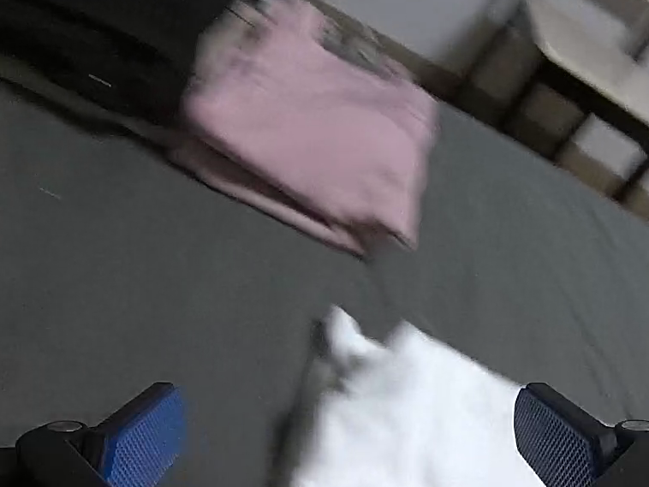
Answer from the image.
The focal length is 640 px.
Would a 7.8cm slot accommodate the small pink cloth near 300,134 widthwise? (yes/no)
No
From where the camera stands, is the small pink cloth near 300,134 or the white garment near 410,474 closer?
white garment
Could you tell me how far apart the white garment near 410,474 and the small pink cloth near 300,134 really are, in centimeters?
19.6
